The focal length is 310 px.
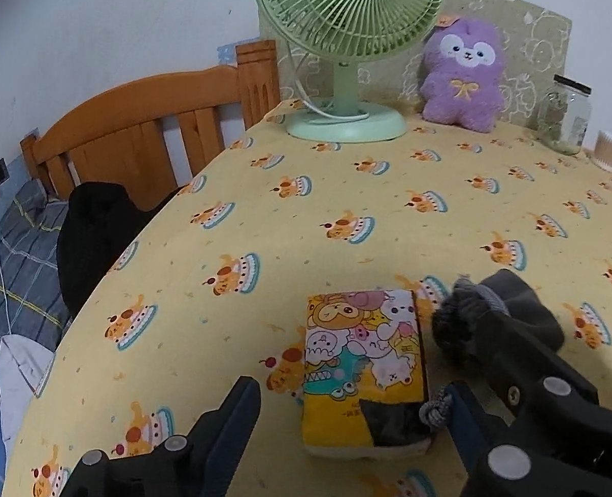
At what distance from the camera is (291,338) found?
0.157 metres

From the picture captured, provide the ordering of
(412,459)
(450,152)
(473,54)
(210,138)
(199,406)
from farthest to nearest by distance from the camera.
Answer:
(210,138) → (473,54) → (450,152) → (199,406) → (412,459)

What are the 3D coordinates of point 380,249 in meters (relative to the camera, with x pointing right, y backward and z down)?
(0.050, -0.206, 0.000)

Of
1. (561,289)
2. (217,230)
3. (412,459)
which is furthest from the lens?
(217,230)

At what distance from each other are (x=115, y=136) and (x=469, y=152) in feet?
2.632

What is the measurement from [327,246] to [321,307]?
0.080 meters

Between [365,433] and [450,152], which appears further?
[450,152]

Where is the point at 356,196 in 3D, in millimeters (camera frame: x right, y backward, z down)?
(43, -266, -46)

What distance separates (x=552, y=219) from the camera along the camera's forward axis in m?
0.229

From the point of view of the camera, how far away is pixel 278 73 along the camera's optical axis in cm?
56.5

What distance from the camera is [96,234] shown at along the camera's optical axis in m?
0.568

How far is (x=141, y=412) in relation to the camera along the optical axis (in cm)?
12.8

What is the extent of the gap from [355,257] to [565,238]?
19.4cm

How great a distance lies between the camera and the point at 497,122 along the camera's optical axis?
0.486m

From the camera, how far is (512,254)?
0.193m

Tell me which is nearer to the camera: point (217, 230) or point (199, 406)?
point (199, 406)

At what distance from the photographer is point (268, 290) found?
18.6 cm

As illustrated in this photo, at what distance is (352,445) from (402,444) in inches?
0.71

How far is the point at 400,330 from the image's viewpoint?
0.124 meters

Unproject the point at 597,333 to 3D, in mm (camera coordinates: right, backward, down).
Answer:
(184, -128, 46)

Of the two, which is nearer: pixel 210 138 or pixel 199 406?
pixel 199 406

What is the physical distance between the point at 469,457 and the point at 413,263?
14.0cm

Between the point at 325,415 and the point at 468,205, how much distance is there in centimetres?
22.2
